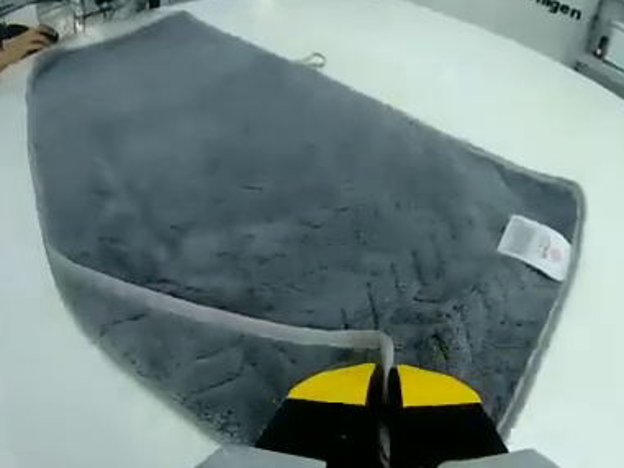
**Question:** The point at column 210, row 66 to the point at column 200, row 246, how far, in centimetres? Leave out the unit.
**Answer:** 28.7

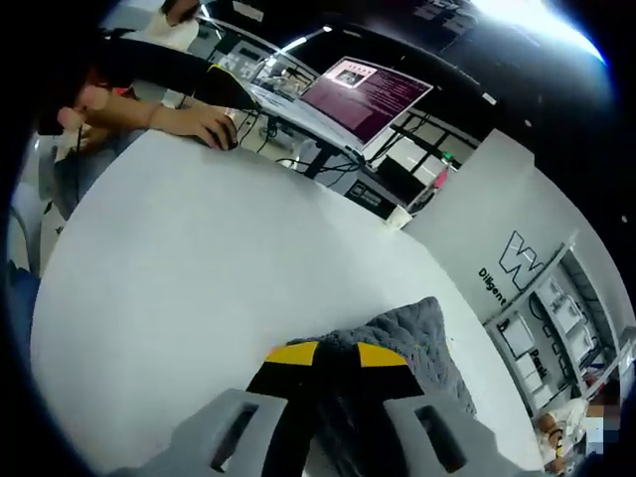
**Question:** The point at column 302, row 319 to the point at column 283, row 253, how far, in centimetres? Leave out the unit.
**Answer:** 8.3

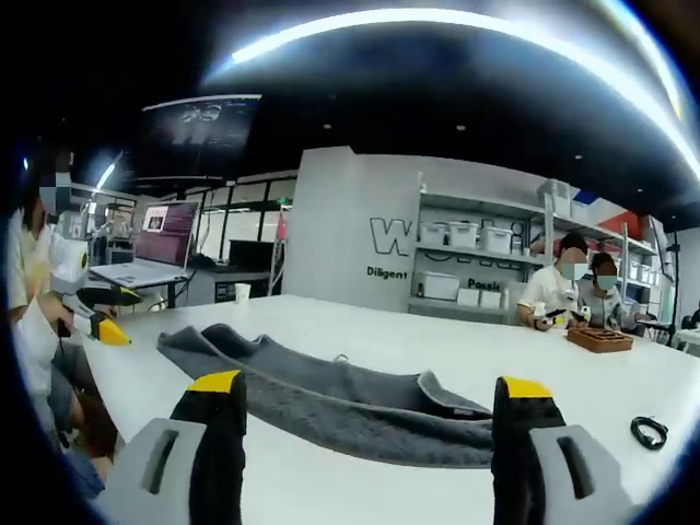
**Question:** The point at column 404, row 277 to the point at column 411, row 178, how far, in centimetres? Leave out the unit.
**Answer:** 131.6

